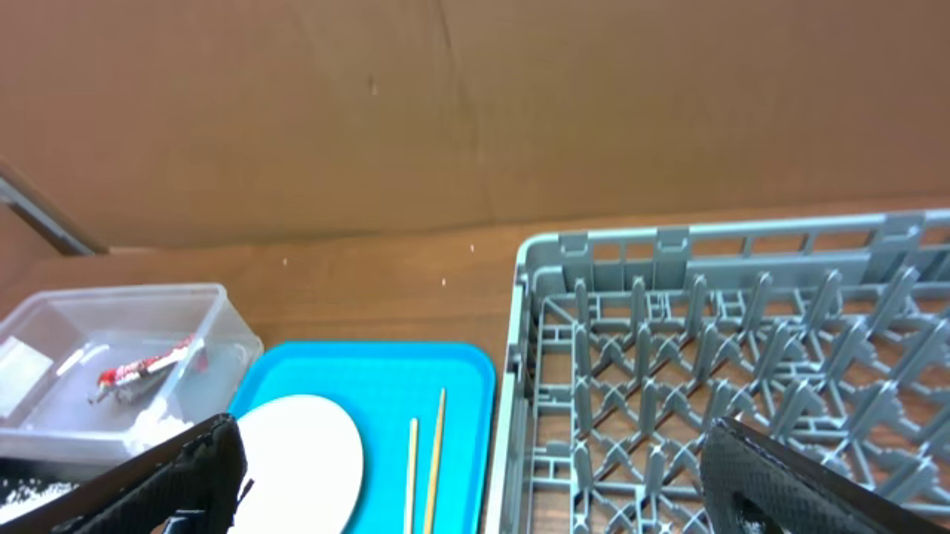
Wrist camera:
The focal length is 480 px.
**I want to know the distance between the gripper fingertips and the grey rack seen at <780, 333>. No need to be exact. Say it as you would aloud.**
fifteen inches

